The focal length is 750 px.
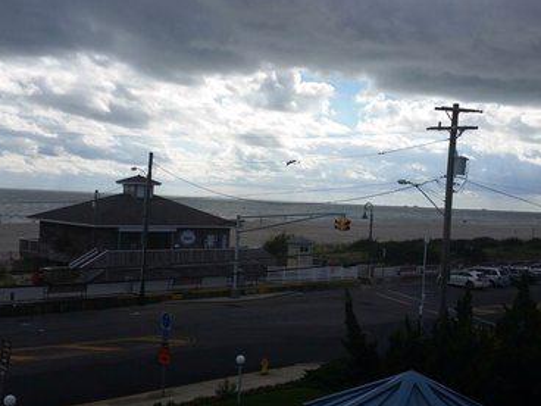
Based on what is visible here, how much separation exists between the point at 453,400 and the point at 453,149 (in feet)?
57.8

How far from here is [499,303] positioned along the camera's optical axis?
1814 inches

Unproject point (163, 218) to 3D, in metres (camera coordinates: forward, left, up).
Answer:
(50.27, 7.21, -1.05)

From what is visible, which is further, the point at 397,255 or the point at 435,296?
the point at 397,255

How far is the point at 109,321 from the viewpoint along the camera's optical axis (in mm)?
34164

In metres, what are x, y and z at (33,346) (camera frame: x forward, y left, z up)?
(27.04, 8.71, -5.26)

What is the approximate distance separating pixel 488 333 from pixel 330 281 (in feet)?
119

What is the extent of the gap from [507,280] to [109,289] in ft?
103

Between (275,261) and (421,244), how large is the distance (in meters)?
25.7

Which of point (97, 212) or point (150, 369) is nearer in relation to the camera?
point (150, 369)

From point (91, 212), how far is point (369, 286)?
20.4 m

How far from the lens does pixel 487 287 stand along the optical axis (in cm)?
5452

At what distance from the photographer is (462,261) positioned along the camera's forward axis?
6997cm

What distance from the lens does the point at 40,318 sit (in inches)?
1357

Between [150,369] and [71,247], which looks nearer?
[150,369]

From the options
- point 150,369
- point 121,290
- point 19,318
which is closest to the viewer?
point 150,369

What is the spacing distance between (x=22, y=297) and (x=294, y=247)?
2767 centimetres

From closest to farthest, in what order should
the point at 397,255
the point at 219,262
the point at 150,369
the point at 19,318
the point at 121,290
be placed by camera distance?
1. the point at 150,369
2. the point at 19,318
3. the point at 121,290
4. the point at 219,262
5. the point at 397,255

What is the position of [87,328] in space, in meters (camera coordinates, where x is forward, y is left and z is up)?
(31.78, 7.87, -5.41)

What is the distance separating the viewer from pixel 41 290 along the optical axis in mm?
36782

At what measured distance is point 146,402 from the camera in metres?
20.1

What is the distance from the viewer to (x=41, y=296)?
36.9 m

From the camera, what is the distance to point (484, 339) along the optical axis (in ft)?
51.9
